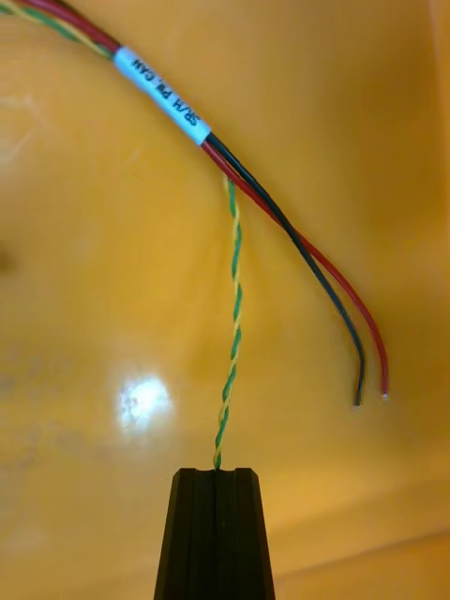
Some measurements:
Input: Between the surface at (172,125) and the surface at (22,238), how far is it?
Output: roughly 47 millimeters
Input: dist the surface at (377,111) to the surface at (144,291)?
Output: roughly 73 millimeters
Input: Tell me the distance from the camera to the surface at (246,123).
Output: roughly 85 millimeters
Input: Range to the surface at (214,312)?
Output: roughly 107 millimeters
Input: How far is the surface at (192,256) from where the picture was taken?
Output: roughly 99 millimeters
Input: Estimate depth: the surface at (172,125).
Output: roughly 84 millimeters
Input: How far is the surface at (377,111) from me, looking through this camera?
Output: roughly 86 millimeters
